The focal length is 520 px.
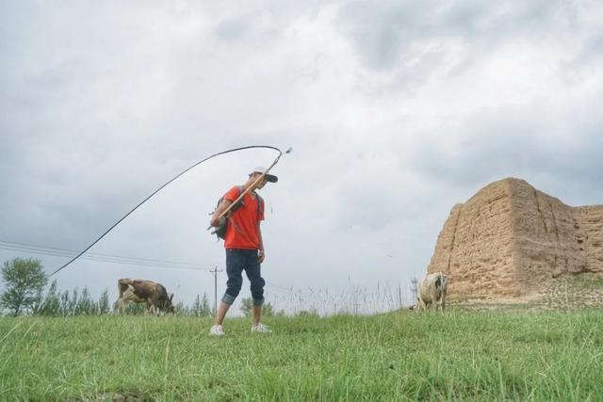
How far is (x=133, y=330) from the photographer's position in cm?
675

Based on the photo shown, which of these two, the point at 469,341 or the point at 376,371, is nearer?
the point at 376,371

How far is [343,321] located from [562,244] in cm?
1477

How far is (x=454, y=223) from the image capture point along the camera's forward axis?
69.4 ft

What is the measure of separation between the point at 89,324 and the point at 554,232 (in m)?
16.9

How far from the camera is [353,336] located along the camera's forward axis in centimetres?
514

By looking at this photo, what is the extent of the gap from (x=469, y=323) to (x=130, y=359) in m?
4.25

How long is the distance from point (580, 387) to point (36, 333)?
6262 mm

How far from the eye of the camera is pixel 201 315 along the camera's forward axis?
11289 millimetres

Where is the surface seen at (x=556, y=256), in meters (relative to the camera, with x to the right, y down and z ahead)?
(9.02, 1.97, 18.47)

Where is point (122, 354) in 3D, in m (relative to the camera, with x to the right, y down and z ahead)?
(-1.57, 1.34, 4.56)

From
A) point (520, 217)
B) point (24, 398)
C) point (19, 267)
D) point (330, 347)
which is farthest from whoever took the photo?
point (520, 217)

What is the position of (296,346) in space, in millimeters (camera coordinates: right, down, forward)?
(-47, 1332, 4758)

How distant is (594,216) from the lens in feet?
67.3

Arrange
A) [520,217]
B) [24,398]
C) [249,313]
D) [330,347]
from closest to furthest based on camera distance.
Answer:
1. [24,398]
2. [330,347]
3. [249,313]
4. [520,217]

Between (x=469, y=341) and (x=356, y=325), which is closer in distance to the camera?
(x=469, y=341)

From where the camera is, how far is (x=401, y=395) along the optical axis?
2486 millimetres

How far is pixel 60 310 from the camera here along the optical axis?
9.68m

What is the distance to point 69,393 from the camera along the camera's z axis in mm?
3078

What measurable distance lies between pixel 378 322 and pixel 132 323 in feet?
11.8

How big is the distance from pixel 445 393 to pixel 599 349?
204 centimetres

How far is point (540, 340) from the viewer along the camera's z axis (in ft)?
17.6

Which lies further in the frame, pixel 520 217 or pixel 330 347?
pixel 520 217
